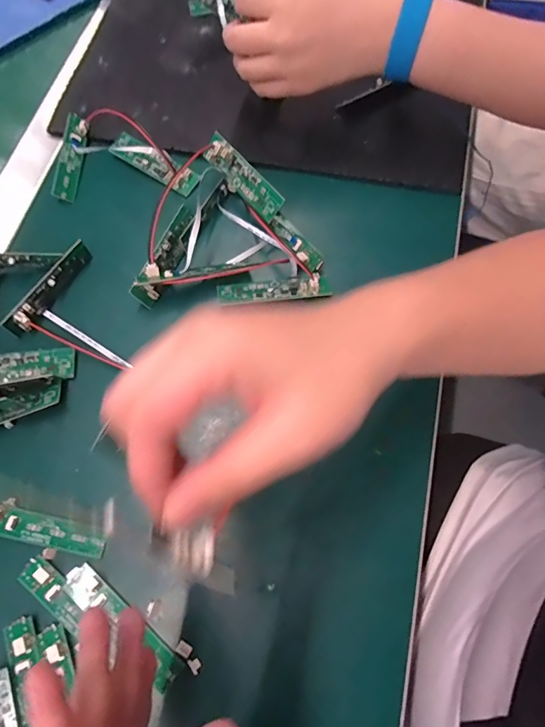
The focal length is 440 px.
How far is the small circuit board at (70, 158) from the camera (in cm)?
37.4
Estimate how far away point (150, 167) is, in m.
0.37
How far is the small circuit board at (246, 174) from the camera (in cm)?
34.3
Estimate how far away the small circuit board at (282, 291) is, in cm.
32.9
